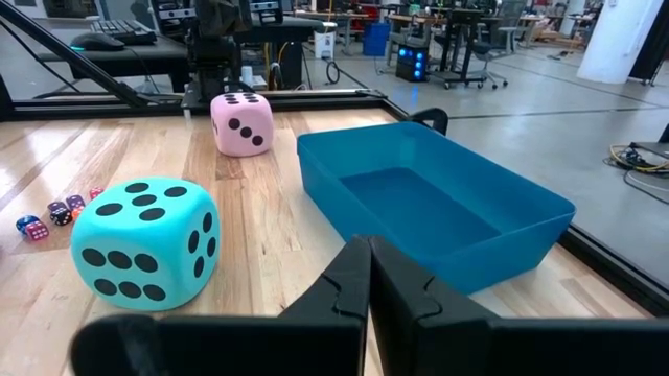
The range from the camera to point (x=607, y=160) is 2768 mm.
When point (x=170, y=117) and point (x=462, y=81) are compared by distance to the camera, the closer is point (x=170, y=117).
Of the two, point (x=392, y=78) and point (x=308, y=134), the one nearest the camera is point (x=308, y=134).
Measured point to point, point (x=105, y=254) and point (x=30, y=241) are 168 mm apart.
The scene depth at point (x=105, y=254) is 231 mm.
The distance between the camera and point (x=30, y=241) comes out to 327 mm.
The estimated distance from point (x=392, y=78) to point (x=170, y=117) is 4630 mm.
